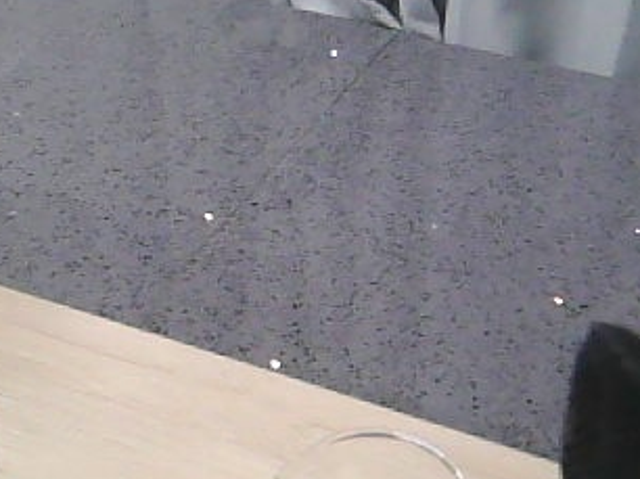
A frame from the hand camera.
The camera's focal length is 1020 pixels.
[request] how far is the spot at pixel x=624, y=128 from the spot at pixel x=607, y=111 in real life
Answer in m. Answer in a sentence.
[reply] The spot at pixel x=607, y=111 and the spot at pixel x=624, y=128 sit about 0.019 metres from each other.
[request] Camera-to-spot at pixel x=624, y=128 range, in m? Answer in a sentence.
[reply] Measured from the camera, the spot at pixel x=624, y=128 is 0.560 metres away.
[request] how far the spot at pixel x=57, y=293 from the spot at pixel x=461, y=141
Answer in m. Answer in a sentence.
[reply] The vector from the spot at pixel x=57, y=293 to the spot at pixel x=461, y=141 has a length of 0.229 metres.
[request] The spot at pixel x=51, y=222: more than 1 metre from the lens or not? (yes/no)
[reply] No.
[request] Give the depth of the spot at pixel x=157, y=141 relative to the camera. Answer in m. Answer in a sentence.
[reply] In this image, the depth of the spot at pixel x=157, y=141 is roughly 0.542 metres.
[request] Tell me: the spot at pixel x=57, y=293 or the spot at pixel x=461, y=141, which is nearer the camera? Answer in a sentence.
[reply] Of the two, the spot at pixel x=57, y=293 and the spot at pixel x=461, y=141, the one nearest the camera is the spot at pixel x=57, y=293.
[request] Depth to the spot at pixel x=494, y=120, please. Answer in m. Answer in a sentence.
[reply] The distance from the camera to the spot at pixel x=494, y=120 comes out to 0.564 metres.
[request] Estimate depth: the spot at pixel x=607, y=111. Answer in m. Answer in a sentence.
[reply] Relative to the camera, the spot at pixel x=607, y=111 sits at a depth of 0.575 metres.
